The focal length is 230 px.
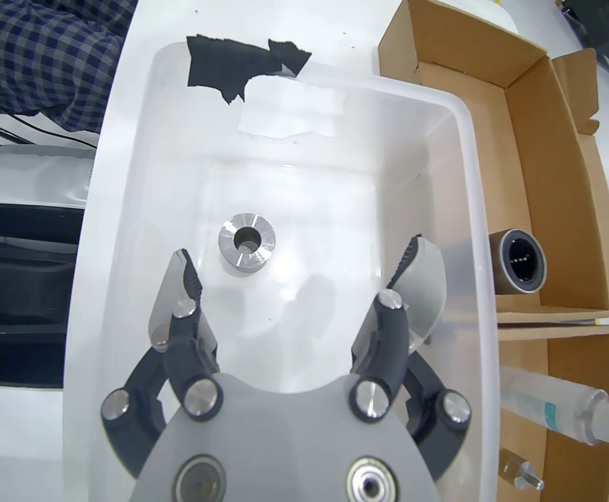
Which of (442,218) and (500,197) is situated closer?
(442,218)

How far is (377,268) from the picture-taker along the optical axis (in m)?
0.216

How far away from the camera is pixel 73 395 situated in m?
0.158

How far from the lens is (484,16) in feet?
1.084

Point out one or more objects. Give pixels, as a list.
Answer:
- metal ring (247, 242)

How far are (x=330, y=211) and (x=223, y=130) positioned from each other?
0.116m

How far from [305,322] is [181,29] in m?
0.332

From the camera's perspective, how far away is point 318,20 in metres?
0.266

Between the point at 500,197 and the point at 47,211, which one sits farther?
the point at 47,211

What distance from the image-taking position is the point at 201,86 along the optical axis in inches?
5.45

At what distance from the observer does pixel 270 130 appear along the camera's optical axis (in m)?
0.178

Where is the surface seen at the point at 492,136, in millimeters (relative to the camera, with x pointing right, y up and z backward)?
(256, 134, -273)

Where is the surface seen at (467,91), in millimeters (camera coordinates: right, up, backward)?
(230, 196, -280)

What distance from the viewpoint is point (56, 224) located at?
0.413 metres

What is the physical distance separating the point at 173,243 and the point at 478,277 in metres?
0.208

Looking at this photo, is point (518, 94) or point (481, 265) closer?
point (481, 265)

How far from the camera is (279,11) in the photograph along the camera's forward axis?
260mm

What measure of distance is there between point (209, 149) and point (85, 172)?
0.376 meters
